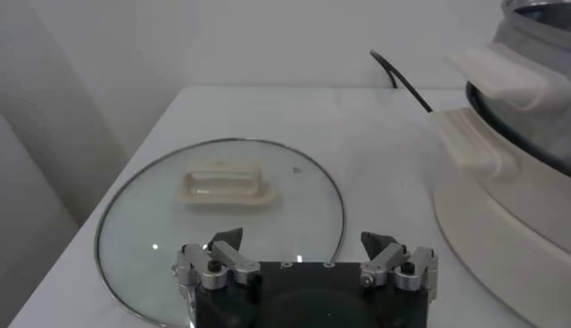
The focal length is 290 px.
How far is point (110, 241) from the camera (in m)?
0.30
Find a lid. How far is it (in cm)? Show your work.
Pixel: (294, 226)
Endpoints: (101, 274), (326, 173)
Size in pixels = sqrt((326 - 101)^2 + (274 - 173)^2) = 247 px
Real size: about 27.1 cm
Distance = focal length * real size / size in pixels = 290 * 27.1 / 247 = 31.8 cm
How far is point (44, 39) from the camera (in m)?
0.55
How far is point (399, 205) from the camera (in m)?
0.35
